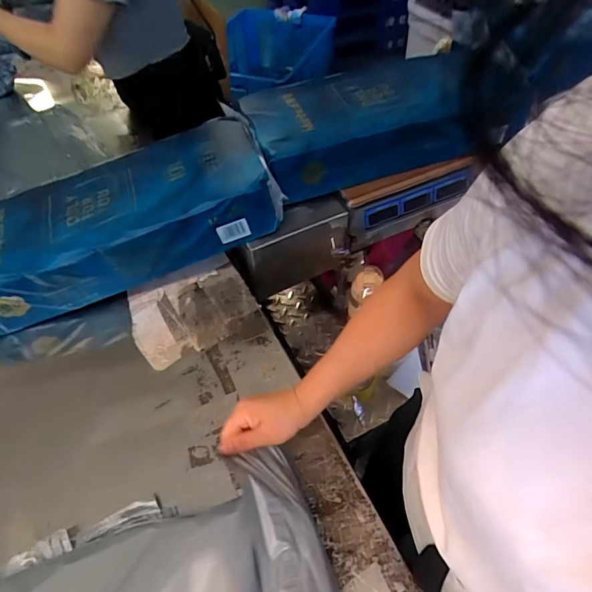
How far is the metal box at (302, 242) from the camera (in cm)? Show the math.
Edge pixels: (246, 263), (348, 218)
True size ≈ 22.6 cm
Size in pixels = √((348 − 246)² + (263 − 218)²) = 111 px
Focal length ≈ 420 px
Depth = focal length × true size ÷ size in pixels = 420 × 22.6 ÷ 111 = 85.5 cm
